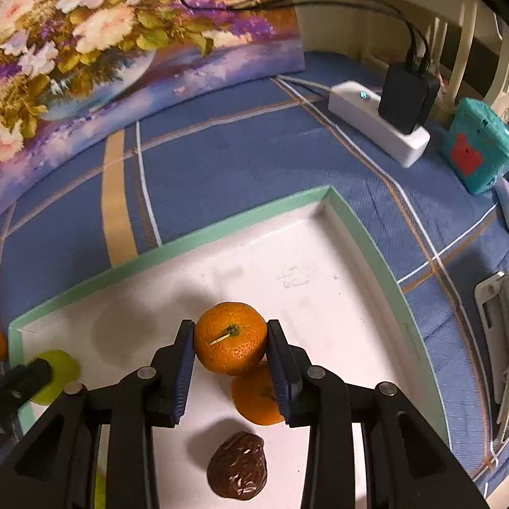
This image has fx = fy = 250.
- The gripper is over the flower painting and must go to the orange @ 229,336. Which way across the image should it move, right or left?
- Right.
- Making a collage where they overlap and the real depth order is kept, which of the flower painting or the orange @ 229,336 goes in front?
- The orange.
- If someone blew on the flower painting from the side facing away from the middle of the photo, which way would it drift in the image, left or right?
- Right.
- If a cursor moved straight across the picture from left to right, would it pass the orange @ 229,336 before the green fruit @ 65,369?
- No.
- If a ripple spread out evenly in all directions from the camera, which object would it pass first, the flower painting or the orange @ 229,336?
- The orange.
